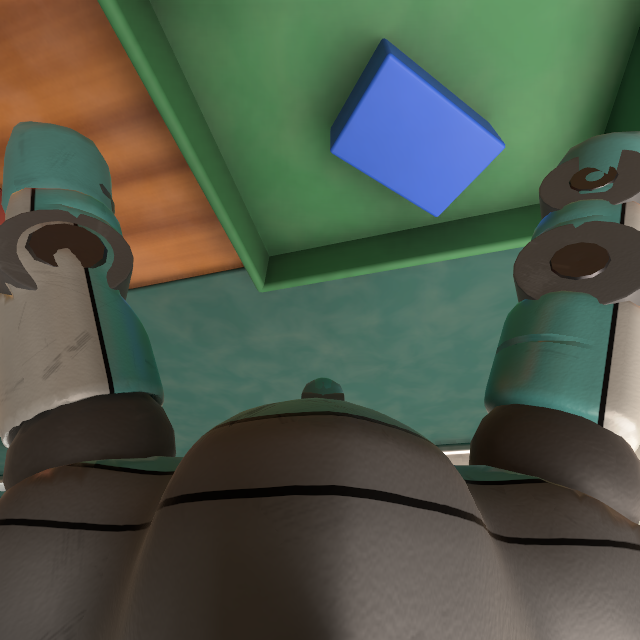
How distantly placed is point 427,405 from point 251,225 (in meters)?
0.369

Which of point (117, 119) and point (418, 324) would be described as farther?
point (418, 324)

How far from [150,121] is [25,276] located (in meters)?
0.217

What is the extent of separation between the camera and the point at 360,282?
12.73 inches

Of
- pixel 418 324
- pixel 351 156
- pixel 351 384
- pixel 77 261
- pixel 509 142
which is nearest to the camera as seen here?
pixel 77 261

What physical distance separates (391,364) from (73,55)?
0.383 m

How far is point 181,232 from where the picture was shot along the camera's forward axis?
0.296 metres

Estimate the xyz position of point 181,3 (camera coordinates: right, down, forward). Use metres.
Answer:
(-0.071, -0.163, 0.180)

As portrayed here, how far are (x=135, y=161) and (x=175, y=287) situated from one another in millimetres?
118

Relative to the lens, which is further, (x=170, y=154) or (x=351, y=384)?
(x=351, y=384)

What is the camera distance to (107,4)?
0.152 metres

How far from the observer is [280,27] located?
18.6 centimetres

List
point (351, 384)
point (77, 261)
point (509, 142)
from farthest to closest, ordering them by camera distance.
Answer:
point (351, 384) > point (509, 142) > point (77, 261)

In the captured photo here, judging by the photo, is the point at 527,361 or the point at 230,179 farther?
the point at 230,179

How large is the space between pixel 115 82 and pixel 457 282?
0.295m

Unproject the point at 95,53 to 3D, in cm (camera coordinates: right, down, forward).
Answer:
(-13.0, -15.5, 20.2)

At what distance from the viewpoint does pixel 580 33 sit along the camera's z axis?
18.4 cm

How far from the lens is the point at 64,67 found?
0.208 metres

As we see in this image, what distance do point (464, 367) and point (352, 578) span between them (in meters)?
0.439

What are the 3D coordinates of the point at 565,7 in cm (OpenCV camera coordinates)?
(12.5, -15.9, 17.7)

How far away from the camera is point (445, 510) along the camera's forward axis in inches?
1.25

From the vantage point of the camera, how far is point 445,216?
27.0 cm

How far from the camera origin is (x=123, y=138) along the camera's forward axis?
0.782 feet
